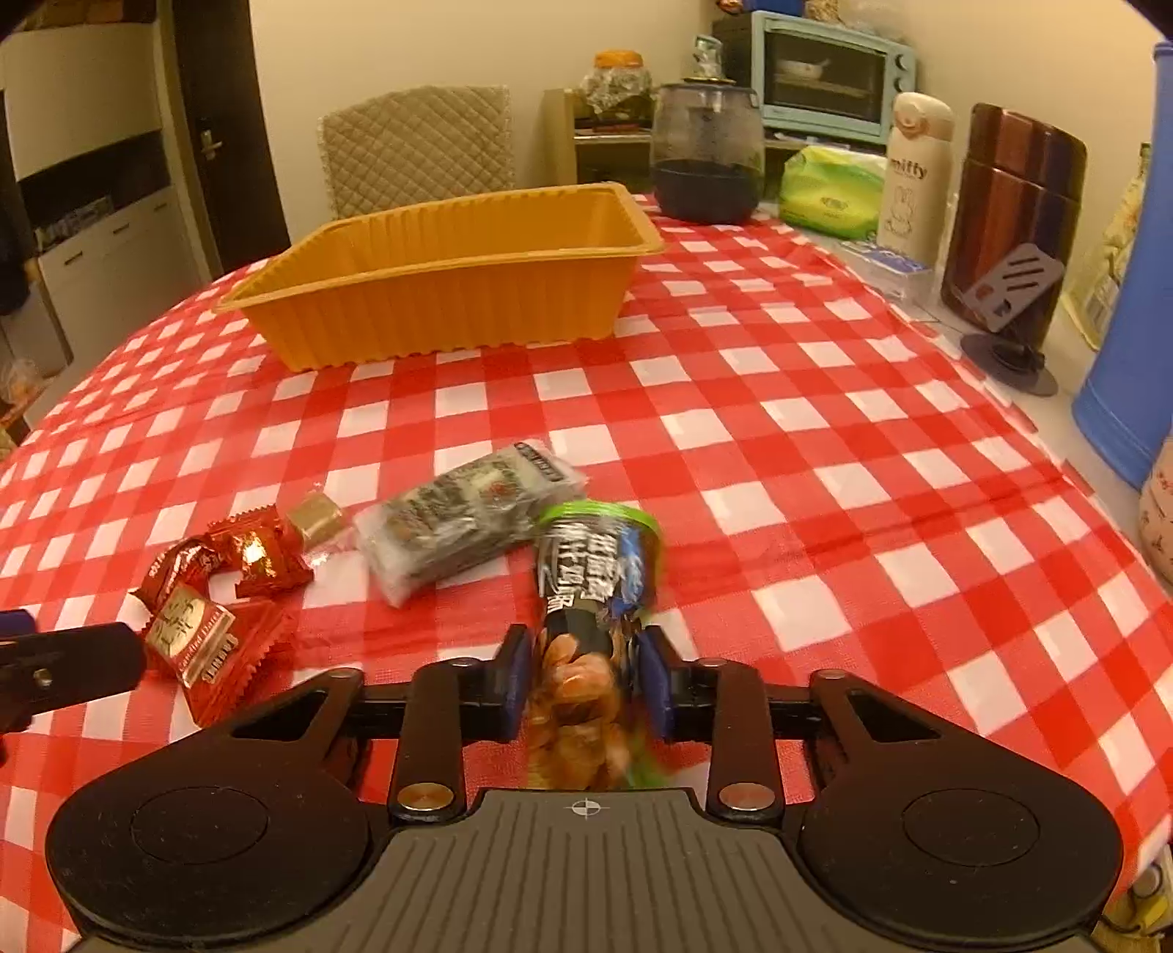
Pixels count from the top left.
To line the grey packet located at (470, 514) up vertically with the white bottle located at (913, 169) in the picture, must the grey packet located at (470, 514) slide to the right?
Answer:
yes
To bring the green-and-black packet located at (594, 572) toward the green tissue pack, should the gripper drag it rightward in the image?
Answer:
yes
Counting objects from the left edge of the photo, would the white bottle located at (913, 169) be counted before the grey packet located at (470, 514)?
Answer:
no
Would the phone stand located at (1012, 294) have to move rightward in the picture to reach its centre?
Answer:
no
